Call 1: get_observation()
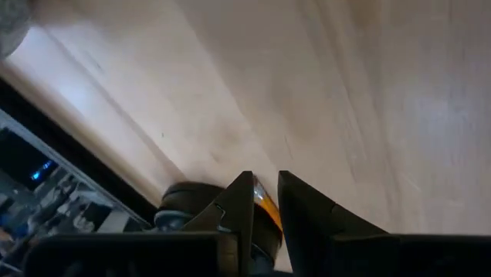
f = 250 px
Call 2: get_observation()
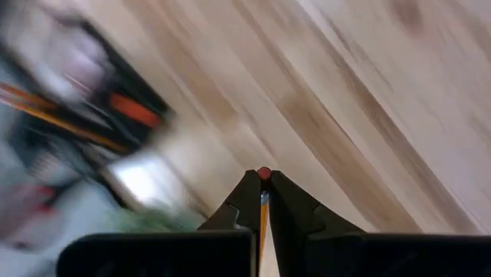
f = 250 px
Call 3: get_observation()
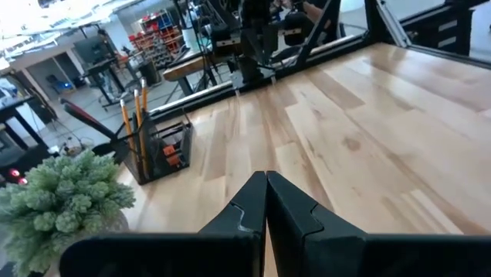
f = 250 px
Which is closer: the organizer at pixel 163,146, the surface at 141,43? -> the organizer at pixel 163,146
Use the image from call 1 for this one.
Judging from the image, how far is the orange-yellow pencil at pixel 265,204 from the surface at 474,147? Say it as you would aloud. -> five inches
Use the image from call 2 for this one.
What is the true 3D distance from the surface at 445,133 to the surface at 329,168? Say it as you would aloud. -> five inches
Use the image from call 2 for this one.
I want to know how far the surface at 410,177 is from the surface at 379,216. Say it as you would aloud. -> two inches
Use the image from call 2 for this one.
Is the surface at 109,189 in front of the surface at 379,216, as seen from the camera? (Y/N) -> N
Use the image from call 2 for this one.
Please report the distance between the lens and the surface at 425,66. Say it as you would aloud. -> nine inches
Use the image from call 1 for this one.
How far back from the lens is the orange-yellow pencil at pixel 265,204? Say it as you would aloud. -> eight inches
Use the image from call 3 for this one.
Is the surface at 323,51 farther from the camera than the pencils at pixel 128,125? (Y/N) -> Y
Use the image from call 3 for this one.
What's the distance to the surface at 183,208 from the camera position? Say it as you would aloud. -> fifteen inches
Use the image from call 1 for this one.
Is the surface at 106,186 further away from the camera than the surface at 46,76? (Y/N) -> Y
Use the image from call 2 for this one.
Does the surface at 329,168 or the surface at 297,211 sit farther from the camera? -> the surface at 329,168
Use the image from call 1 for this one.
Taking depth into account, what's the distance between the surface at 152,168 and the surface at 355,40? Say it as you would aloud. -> eight inches
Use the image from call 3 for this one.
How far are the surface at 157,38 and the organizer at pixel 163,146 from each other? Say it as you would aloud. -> one hundred seventy-six inches
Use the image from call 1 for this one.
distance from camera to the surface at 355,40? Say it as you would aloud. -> four inches
